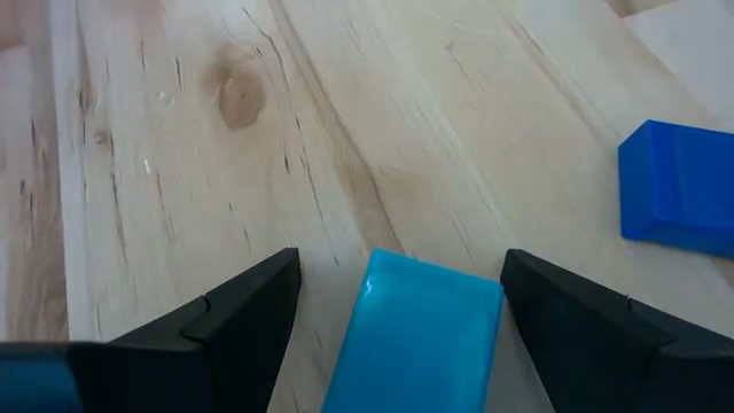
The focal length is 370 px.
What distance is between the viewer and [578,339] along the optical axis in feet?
0.245

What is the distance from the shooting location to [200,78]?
0.137 m

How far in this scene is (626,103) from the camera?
5.27 inches

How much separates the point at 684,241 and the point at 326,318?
10.9 centimetres

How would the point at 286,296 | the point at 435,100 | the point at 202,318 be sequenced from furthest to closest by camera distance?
the point at 435,100 > the point at 286,296 > the point at 202,318

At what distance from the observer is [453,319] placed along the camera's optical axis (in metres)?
0.086

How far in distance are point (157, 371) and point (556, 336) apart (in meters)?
0.077

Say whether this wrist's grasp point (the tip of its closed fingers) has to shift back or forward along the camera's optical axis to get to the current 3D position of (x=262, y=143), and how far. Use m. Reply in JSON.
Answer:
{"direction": "forward", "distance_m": 0.019}

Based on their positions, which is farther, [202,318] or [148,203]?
[148,203]

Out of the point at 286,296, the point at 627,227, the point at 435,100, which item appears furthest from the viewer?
the point at 435,100

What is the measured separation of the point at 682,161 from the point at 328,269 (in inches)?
4.30

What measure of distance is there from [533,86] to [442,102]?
1.39 inches

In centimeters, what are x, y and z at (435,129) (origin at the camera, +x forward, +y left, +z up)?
(13.1, -2.3, 2.8)

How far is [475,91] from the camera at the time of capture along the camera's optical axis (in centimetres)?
13.6

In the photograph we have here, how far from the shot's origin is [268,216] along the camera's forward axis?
120mm

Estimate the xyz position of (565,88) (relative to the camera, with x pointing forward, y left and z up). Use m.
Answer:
(0.136, -0.073, 0.045)

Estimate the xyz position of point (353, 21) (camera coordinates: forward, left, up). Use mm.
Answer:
(146, 6, 75)

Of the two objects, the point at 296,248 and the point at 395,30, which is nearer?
the point at 296,248

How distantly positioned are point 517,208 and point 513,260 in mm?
26

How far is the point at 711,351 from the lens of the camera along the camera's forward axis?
0.055 metres

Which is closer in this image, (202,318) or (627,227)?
(202,318)

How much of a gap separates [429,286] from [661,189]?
0.246 ft

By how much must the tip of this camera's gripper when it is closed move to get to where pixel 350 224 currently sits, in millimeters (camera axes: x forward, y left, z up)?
(10, 16, 14)

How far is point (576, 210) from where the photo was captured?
12.1 centimetres

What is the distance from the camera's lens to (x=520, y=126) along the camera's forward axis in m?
0.131

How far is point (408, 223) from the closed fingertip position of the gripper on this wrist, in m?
0.018

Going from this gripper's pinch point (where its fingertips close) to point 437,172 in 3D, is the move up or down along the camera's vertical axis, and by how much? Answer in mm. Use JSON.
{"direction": "up", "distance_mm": 31}
